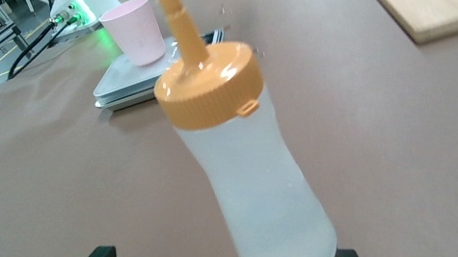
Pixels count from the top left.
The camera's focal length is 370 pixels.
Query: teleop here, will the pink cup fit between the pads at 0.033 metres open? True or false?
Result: false
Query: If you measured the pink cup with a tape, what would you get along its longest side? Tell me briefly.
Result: It comes to about 0.099 metres.
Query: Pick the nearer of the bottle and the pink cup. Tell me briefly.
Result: Looks like the bottle.
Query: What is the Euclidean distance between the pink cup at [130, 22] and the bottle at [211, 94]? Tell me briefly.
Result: Estimated: 0.405 metres.
